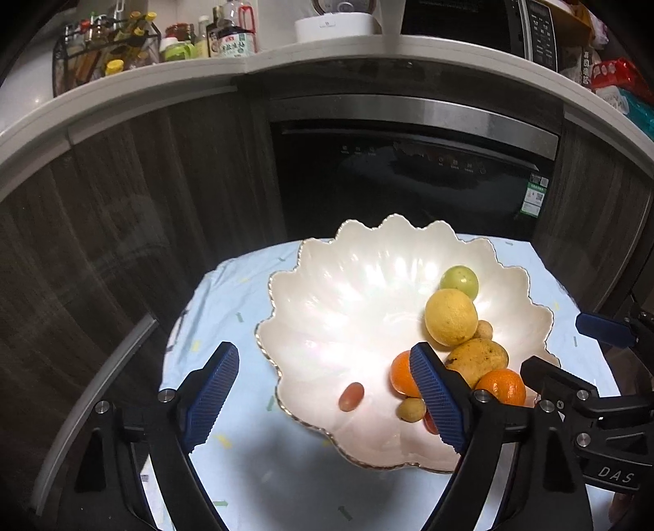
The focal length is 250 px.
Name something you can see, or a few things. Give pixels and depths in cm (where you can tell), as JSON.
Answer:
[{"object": "black built-in appliance", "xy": [409, 179], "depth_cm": 44.0}, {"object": "white scalloped bowl", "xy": [347, 311], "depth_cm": 27.4}, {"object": "microwave", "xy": [506, 24]}, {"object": "cloth-covered table", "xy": [261, 465], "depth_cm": 16.0}]

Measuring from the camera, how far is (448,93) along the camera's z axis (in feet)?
0.977

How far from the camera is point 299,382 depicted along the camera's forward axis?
181 mm

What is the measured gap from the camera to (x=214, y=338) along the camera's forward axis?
25.8cm

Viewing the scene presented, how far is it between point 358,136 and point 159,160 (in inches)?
14.11

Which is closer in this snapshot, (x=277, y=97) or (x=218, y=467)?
(x=218, y=467)

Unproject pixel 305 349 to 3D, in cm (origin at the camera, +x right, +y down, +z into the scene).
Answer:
(-1.6, 6.6, 22.2)

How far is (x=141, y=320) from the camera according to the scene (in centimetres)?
35.1

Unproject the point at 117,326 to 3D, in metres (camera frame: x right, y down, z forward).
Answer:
(-0.337, 0.081, 0.303)

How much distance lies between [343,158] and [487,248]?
13.14 inches

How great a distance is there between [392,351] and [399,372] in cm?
5.9

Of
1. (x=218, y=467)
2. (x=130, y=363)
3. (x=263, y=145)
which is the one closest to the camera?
(x=218, y=467)

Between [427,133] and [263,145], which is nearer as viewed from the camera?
[427,133]

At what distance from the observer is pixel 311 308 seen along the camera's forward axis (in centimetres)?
25.2

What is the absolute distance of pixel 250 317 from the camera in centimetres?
28.0

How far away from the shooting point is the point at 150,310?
0.366 meters

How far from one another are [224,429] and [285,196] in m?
0.523

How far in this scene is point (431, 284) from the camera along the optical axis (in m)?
0.290
